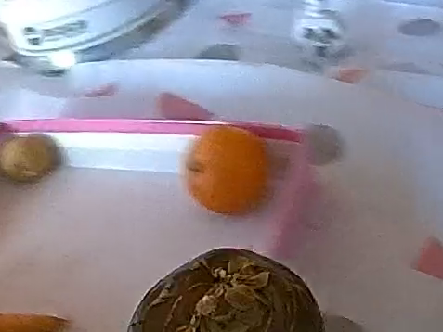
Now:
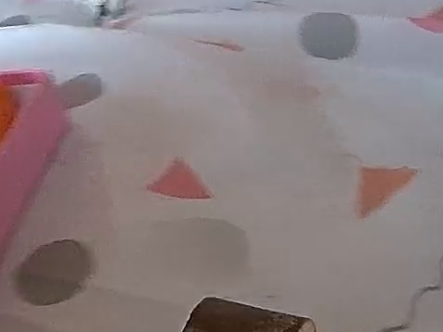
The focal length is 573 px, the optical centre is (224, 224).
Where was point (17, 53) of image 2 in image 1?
[239, 92]
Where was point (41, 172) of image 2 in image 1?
[295, 237]
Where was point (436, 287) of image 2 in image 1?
out of view
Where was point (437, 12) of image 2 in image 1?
out of view
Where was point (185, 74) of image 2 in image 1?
[427, 143]
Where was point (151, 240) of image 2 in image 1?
[418, 324]
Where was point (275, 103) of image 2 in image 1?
out of view
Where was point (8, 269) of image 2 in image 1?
out of view
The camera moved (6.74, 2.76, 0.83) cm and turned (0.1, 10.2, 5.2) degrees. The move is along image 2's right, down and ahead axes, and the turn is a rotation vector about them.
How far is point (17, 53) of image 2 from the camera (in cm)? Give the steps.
Same point in image 1: (239, 92)
Lens distortion: too large to triangulate
Depth ≈ 31.0 cm
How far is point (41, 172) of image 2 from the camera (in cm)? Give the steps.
Same point in image 1: (295, 237)
Lens distortion: too large to triangulate
Depth ≈ 24.1 cm
